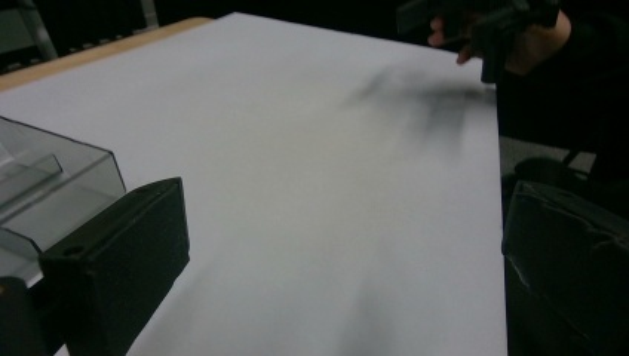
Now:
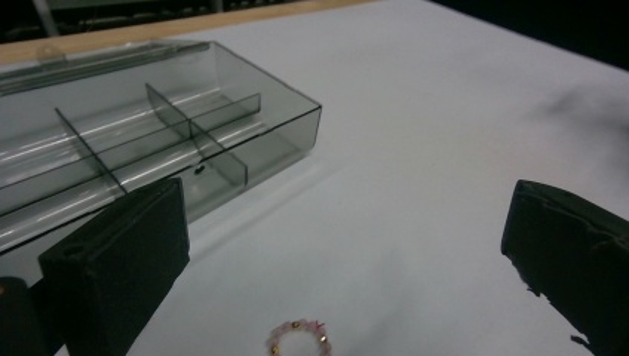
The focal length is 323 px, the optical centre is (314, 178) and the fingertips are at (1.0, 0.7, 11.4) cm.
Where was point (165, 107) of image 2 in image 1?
out of view
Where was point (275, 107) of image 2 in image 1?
[74, 163]
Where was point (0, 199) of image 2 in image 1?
out of view
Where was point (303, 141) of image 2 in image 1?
[111, 188]
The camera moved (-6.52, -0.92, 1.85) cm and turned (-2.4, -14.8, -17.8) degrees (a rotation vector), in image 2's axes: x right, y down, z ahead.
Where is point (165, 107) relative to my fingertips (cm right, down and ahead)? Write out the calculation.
In image 1: out of view, so can't triangulate
Depth ≈ 23.3 cm
Right of the camera = (x − centre x) × depth ÷ focal length = (165 − 314) × 23.3 ÷ 323 = -10.7 cm
Down from the camera = (y − centre y) × depth ÷ focal length = (107 − 178) × 23.3 ÷ 323 = -5.1 cm
Offset = (right, down, depth) − fingertips = (-10.7, -5.1, 23.3) − (1.0, 0.7, 11.4) = (-11.7, -5.8, 11.9) cm
Between the fingers? no
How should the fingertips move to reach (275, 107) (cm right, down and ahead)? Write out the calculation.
In image 1: (74, 163)
Lens distortion: small
Corrected for the turn = (74, 163) rotated by (2.4, 14.8, 17.8) degrees = (198, 101)
Parallax in x = 198 − 275 = -77 px
Pixels from centre = 198 − 314 = -116 px
Depth = (focal length × move right − pixels from centre × move ahead) ÷ parallax = (323 × (-6.52) − (-116) × 1.85) ÷ (-77) = (-2105.96 − (-214.6)) ÷ (-77) = -1891.36 ÷ (-77) = 24.6 cm
Right of the camera = (x − centre x) × depth ÷ focal length = (275 − 314) × 24.6 ÷ 323 = -3.0 cm
Down from the camera = (y − centre y) × depth ÷ focal length = (107 − 178) × 24.6 ÷ 323 = -5.4 cm
Offset = (right, down, depth) − fingertips = (-3.0, -5.4, 24.6) − (1.0, 0.7, 11.4) = (-4.0, -6.1, 13.2) cm
Between the fingers? no
